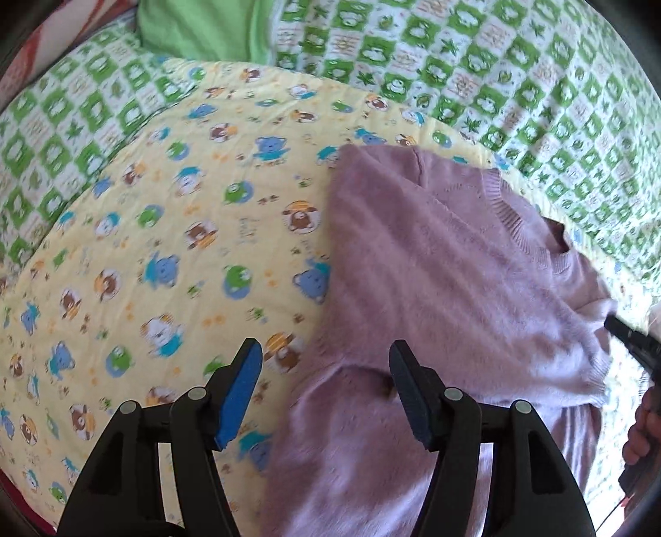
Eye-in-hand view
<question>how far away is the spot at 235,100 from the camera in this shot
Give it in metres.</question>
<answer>0.256 metres.</answer>
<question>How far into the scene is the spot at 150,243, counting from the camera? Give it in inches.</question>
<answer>7.7 inches.</answer>
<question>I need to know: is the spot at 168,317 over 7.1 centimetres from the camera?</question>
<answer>Yes.</answer>
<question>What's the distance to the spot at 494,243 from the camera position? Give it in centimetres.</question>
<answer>23.0 centimetres.</answer>
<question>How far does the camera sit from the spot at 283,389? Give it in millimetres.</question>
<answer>173 millimetres.</answer>
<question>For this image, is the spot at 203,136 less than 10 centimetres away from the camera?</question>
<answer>No.</answer>
